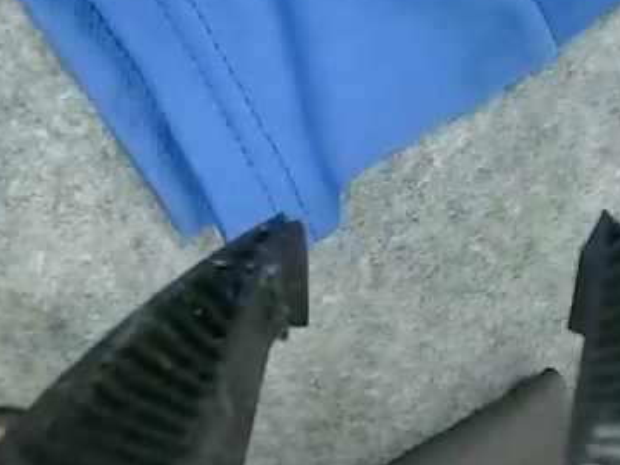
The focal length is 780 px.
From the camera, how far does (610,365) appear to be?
9.6 centimetres

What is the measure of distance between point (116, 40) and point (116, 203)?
0.121 feet

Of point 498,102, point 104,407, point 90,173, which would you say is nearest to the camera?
point 104,407

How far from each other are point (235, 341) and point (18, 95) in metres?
0.089

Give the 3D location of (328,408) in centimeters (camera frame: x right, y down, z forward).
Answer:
(0.5, 4.8, 22.2)

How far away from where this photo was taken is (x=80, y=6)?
16.2 cm

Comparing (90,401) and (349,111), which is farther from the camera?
(349,111)

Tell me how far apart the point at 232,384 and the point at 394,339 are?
4.81 inches

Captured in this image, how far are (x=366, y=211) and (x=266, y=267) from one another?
8.6 cm

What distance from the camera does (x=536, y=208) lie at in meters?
0.221

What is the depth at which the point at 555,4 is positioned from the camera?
0.192 m

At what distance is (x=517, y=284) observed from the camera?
22.9cm

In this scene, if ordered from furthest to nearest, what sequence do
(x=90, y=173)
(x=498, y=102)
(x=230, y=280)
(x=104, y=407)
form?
(x=498, y=102)
(x=90, y=173)
(x=230, y=280)
(x=104, y=407)

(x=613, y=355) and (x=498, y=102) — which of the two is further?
(x=498, y=102)

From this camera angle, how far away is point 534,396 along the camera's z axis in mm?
237

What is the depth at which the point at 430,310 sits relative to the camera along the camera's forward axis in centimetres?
22.2

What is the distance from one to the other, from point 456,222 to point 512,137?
0.090 ft

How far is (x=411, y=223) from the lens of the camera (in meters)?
0.209

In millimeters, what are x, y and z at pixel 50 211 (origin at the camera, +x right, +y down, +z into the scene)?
(-58, -5, 176)

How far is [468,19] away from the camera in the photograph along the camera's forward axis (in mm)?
188

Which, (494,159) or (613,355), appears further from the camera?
(494,159)

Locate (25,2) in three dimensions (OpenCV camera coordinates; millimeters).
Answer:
(-58, -47, 159)

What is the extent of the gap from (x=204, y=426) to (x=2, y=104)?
10.1 cm
